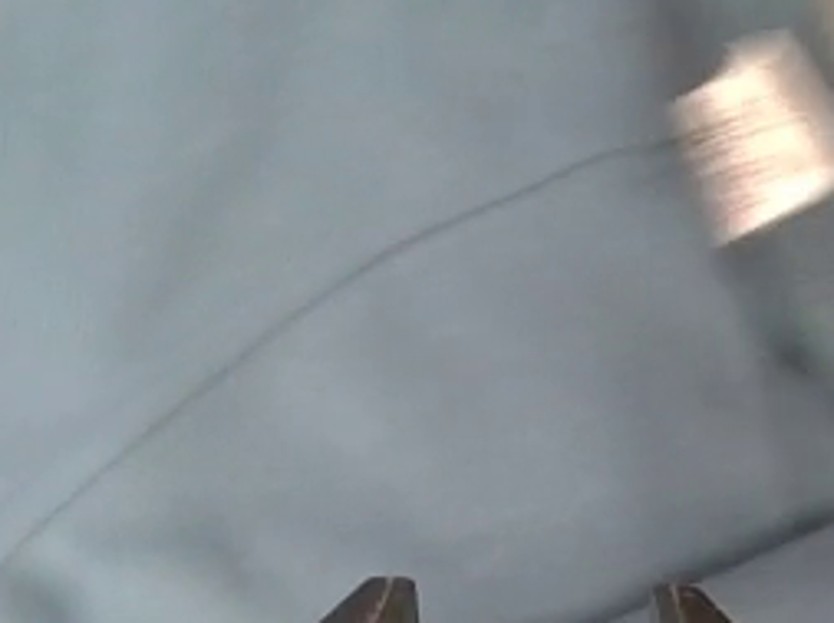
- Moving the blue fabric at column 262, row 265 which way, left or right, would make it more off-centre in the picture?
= left
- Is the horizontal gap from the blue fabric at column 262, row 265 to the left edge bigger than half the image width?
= no
